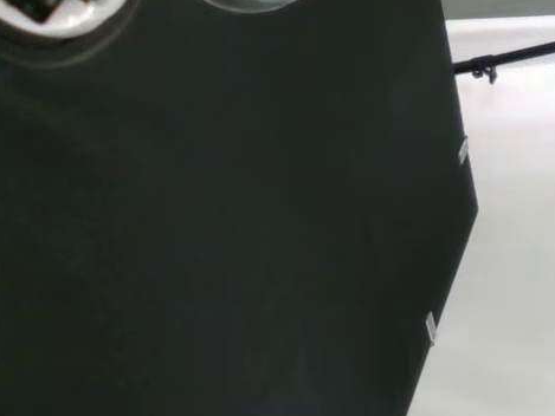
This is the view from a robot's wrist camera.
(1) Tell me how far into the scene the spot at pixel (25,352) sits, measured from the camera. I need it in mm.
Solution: Looks like 364 mm.
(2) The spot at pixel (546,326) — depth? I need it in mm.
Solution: It's about 870 mm away.
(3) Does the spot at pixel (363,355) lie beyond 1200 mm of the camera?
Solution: No
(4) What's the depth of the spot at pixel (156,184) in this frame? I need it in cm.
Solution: The spot at pixel (156,184) sits about 45 cm away.
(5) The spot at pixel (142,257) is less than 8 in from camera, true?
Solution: No
